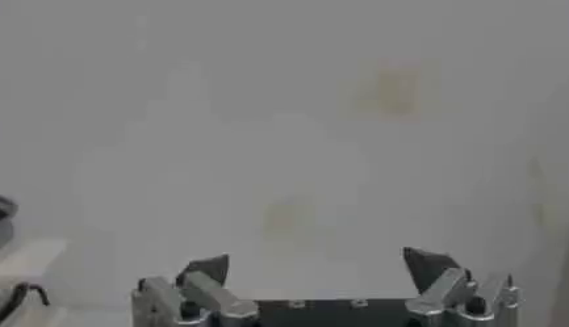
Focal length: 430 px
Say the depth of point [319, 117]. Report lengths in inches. 24 inches
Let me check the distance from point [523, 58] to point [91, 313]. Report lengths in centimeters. 73 centimeters
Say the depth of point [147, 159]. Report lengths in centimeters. 62 centimeters
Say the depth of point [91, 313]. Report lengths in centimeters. 64 centimeters
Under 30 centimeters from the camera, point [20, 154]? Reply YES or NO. NO
